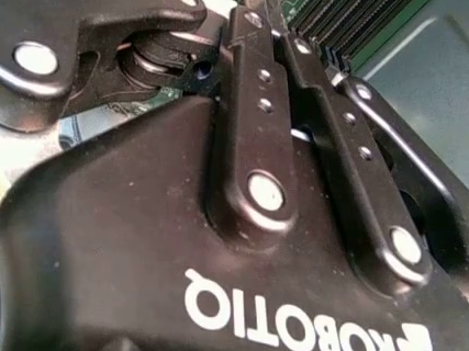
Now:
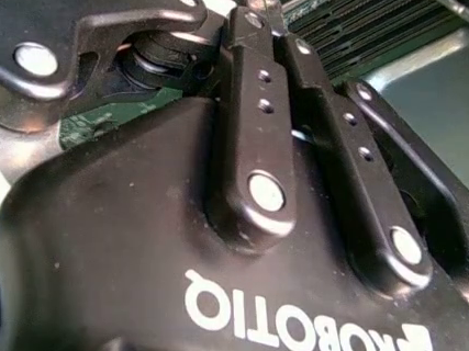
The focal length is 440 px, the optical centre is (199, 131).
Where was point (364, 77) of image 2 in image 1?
out of view
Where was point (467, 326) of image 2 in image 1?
on the gripper
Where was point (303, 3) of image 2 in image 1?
out of view
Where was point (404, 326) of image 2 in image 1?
on the gripper
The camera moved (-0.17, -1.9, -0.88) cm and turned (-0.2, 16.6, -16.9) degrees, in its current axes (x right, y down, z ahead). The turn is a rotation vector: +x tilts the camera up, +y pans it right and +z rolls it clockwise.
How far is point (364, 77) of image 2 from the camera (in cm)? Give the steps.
Same point in image 1: out of view, so can't triangulate
Depth by eye ≈ 21.5 cm
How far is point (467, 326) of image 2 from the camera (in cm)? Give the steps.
Same point in image 1: it moves with the camera, so can't triangulate
Depth by eye ≈ 7.0 cm
